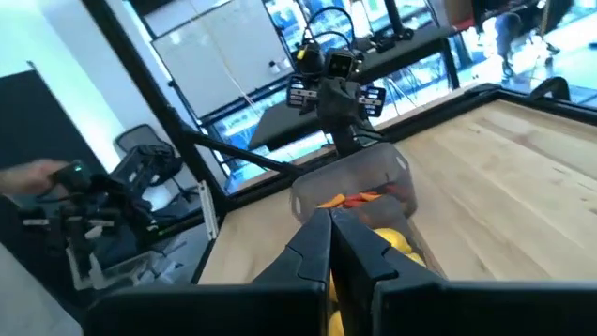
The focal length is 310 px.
- distance camera to point 187,72: 3.12 m
- depth separation point 480,61 to point 186,195: 0.58 m
- point 342,78 depth estimate: 0.55 m
- direct distance point 33,124–point 480,61: 3.70 m
- depth at point 74,34: 3.17 m
- point 76,146 depth from viewpoint: 2.22 m
